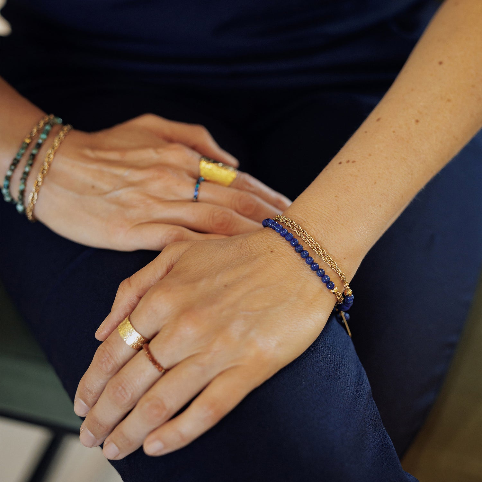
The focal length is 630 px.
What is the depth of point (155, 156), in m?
0.386
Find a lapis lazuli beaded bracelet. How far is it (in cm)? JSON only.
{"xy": [319, 272], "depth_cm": 31.3}
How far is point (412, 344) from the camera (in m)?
0.371
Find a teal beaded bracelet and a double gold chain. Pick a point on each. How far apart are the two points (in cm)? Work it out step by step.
Teal beaded bracelet: pixel (31, 160), depth ≈ 38.2 cm
Double gold chain: pixel (319, 252), depth ≈ 31.9 cm
Gap in the image plane ≈ 17.5 cm
Depth gap = 38.2 - 31.9 = 6.3 cm
Distance = √(gap in the image plane² + depth gap²) = √(17.5² + 6.3²) = 18.6 cm
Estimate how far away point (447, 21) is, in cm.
37.0
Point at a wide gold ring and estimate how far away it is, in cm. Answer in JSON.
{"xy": [217, 171], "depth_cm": 39.0}
